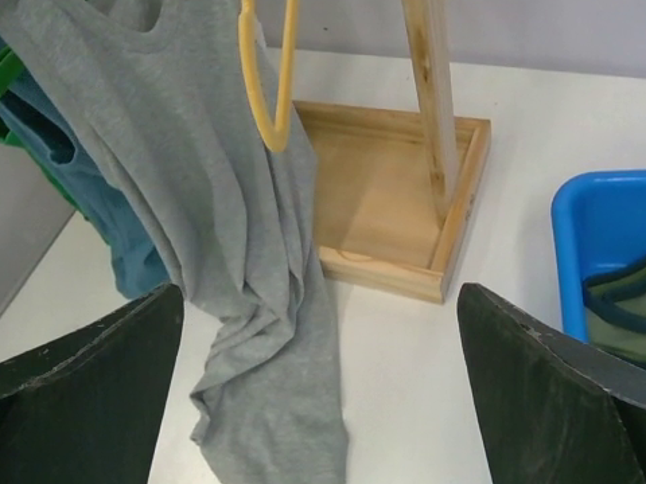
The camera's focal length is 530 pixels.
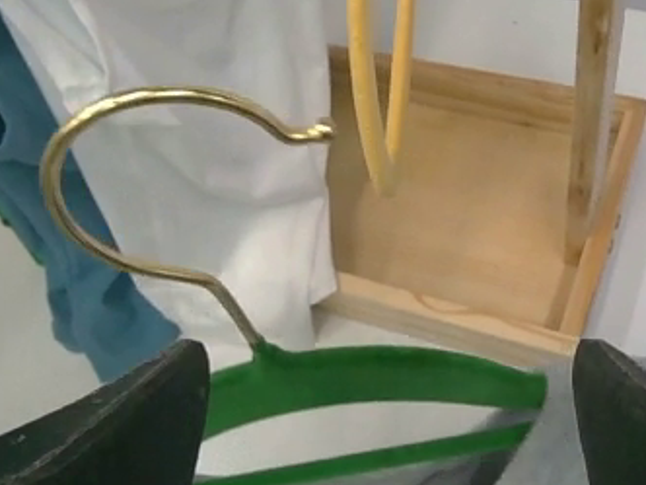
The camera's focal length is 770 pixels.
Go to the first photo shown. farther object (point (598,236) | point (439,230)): Point (439,230)
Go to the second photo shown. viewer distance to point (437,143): 0.692 m
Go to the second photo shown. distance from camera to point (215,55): 0.489 m
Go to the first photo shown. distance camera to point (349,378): 0.586 m
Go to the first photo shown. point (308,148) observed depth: 0.637 m
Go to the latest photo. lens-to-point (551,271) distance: 0.600 m
